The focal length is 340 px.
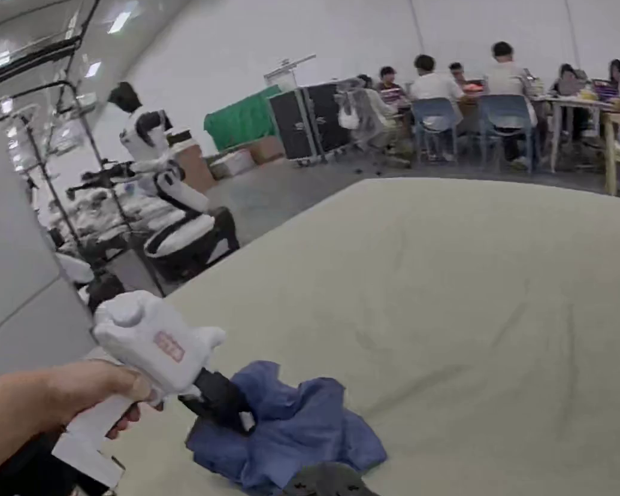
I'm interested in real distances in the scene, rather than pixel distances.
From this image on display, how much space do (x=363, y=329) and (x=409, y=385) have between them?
0.521 feet

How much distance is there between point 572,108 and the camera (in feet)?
9.272

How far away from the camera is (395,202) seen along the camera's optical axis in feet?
3.868

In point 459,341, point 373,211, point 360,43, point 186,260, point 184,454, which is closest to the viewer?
point 184,454

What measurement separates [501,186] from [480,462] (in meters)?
1.080

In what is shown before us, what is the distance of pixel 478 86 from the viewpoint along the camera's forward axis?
124.75 inches

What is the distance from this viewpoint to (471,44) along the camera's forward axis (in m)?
4.676

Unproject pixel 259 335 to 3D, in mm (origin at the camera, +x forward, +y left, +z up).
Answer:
(648, 100, -170)

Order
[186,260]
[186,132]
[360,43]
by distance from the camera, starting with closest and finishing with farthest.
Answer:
1. [186,260]
2. [360,43]
3. [186,132]

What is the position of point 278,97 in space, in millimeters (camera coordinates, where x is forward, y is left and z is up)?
(5217, 502, 2424)

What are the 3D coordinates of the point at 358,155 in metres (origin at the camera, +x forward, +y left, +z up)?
(5.502, -0.770, 1.537)

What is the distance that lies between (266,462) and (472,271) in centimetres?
54.5

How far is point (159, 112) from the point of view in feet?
7.112

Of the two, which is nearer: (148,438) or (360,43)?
(148,438)

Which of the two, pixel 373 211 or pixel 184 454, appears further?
pixel 373 211

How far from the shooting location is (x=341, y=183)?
3835 mm

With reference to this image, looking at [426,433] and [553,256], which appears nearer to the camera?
[426,433]

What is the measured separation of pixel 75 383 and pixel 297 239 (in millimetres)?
861

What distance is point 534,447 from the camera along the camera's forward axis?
0.286 m

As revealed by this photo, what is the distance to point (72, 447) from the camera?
22.9 centimetres

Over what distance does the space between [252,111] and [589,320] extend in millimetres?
8862

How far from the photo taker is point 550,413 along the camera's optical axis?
317 millimetres

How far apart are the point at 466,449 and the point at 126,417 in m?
0.387
